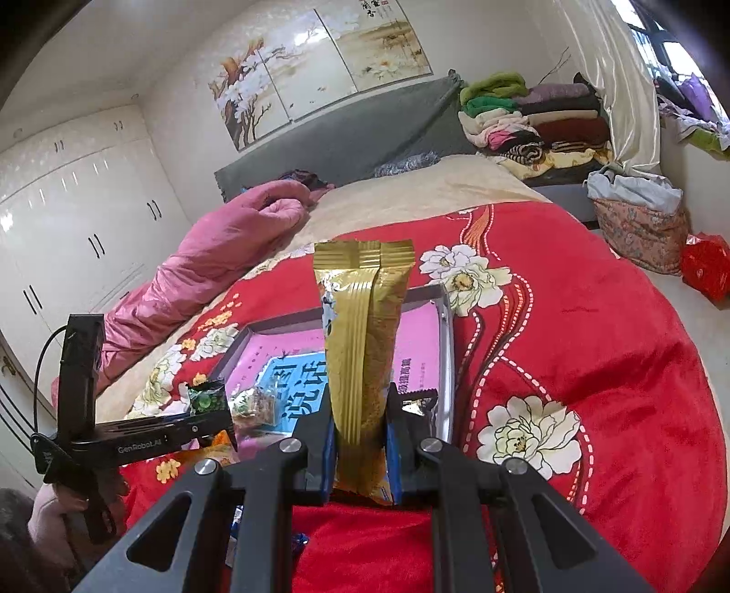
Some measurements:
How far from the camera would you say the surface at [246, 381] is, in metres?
0.341 m.
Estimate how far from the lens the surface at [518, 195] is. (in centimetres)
56.4 cm.
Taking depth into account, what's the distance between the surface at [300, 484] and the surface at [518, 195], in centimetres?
73.1 cm.
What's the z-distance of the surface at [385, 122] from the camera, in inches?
63.6 in.
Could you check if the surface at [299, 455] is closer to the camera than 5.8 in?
Yes.
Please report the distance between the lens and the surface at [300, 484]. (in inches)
2.6 in.
